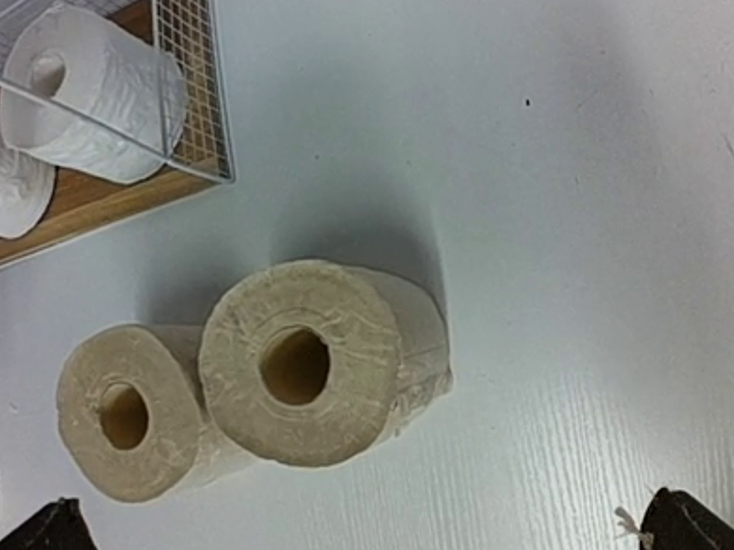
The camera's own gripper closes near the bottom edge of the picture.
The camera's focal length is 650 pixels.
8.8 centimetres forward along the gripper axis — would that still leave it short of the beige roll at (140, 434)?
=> Yes
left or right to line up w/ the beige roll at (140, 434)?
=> Left
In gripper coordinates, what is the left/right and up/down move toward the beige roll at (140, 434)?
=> Left 13.6 centimetres and down 19.2 centimetres
